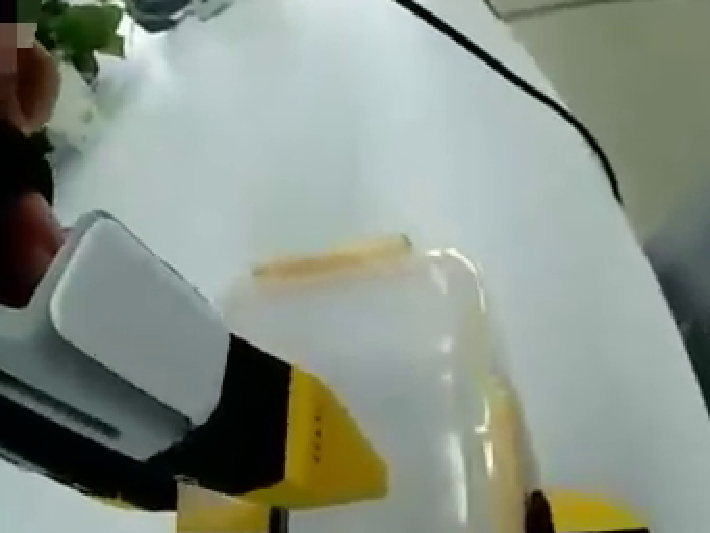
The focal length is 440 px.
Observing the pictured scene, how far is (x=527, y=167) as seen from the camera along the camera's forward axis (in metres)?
0.239

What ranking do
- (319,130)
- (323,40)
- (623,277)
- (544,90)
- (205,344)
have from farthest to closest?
(323,40)
(319,130)
(544,90)
(623,277)
(205,344)

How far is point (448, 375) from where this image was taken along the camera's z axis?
0.199 metres

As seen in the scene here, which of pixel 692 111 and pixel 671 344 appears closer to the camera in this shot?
pixel 671 344

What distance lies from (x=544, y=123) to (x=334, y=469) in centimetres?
24.6

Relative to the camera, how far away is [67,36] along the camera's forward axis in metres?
0.415

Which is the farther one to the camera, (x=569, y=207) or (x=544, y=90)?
(x=544, y=90)

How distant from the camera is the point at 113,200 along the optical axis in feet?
1.292

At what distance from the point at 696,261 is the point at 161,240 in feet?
1.174

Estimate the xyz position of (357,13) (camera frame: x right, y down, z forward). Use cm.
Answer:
(-0.4, -26.2, 40.6)

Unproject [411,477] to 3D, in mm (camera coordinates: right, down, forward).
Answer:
(24, 94, 181)

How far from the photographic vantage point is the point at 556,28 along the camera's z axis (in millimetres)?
1445

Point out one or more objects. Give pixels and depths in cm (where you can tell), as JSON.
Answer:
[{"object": "small plant", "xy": [71, 32], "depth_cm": 41.6}, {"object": "clear plastic container", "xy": [394, 479]}, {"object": "white table", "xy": [352, 123], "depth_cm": 31.1}, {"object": "black cable", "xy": [415, 9]}]

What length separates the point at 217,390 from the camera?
0.203 ft

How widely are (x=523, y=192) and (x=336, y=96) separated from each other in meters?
0.178

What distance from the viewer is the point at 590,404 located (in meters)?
0.168

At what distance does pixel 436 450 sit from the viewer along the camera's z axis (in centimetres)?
18.3

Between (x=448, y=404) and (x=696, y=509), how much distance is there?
0.419 ft
